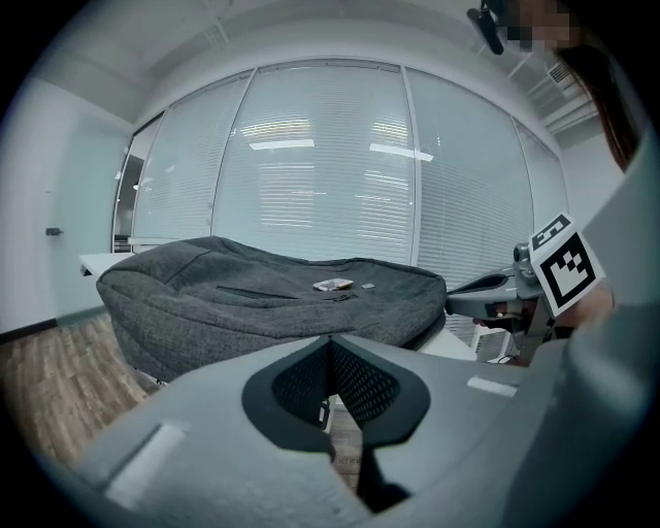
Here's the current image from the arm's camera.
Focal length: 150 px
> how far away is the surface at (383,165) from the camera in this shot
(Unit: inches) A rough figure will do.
28in
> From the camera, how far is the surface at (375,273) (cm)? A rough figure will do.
34cm
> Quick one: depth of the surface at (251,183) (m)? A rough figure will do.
0.75m
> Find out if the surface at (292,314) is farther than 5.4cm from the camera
yes
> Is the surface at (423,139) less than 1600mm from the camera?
yes
